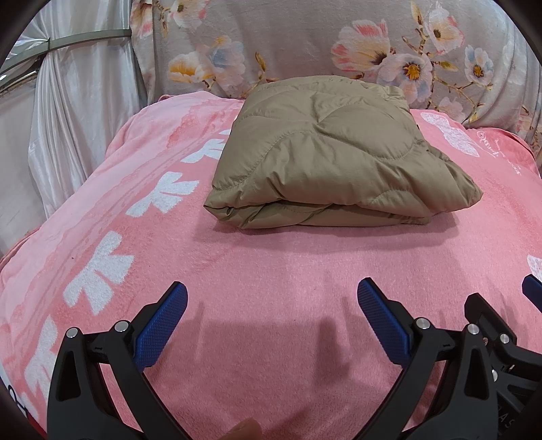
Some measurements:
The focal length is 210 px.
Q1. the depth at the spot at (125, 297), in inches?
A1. roughly 6 in

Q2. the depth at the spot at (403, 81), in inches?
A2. roughly 17 in

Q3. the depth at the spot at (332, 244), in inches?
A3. roughly 7 in

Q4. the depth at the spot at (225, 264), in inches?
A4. roughly 7 in

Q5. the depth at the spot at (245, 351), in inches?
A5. roughly 5 in

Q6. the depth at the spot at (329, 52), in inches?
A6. roughly 17 in

